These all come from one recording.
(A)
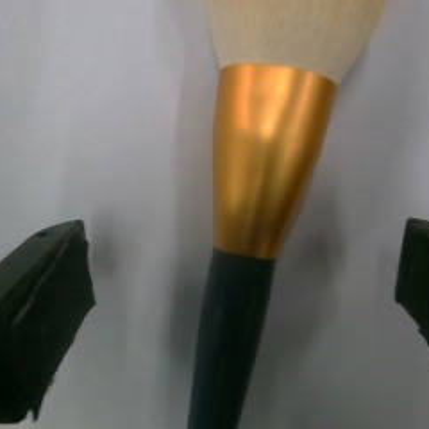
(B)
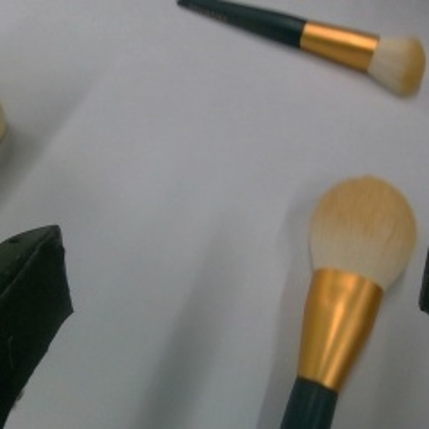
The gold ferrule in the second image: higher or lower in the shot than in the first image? lower
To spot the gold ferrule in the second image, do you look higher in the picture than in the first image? no
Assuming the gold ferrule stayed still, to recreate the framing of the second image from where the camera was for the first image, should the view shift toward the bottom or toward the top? toward the top
